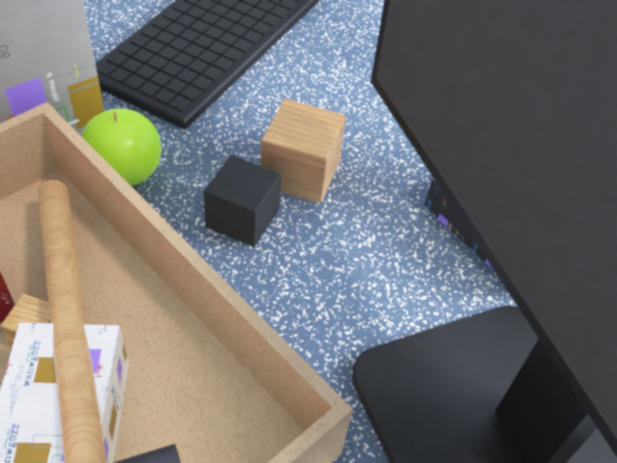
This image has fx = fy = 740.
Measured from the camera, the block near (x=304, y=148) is 0.652 m away.
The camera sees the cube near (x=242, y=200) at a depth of 0.624 m.
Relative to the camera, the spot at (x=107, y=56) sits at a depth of 0.783 m.
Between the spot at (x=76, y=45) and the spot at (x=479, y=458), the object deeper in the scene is the spot at (x=76, y=45).
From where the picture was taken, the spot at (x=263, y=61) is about 0.818 m away.
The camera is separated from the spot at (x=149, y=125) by 0.665 m.
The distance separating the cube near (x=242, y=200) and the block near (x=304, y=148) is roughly 0.075 m.
